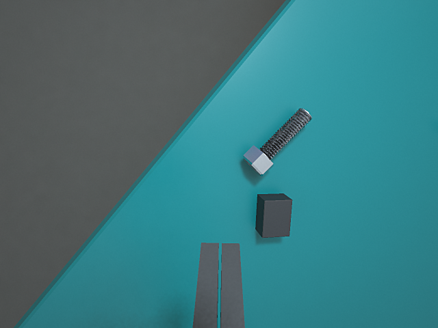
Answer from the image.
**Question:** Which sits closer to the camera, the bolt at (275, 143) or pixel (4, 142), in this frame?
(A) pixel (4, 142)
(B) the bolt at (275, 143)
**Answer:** B

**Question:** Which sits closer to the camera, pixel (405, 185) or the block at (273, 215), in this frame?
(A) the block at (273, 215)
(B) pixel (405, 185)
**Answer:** A

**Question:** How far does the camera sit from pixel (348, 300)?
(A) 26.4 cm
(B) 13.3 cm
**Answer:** A

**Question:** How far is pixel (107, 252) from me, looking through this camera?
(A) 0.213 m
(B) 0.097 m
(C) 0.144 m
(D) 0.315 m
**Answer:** A

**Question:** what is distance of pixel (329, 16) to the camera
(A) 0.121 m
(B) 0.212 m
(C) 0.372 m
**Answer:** B

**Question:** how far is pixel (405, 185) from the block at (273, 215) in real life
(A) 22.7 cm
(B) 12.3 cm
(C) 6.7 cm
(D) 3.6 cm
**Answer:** B

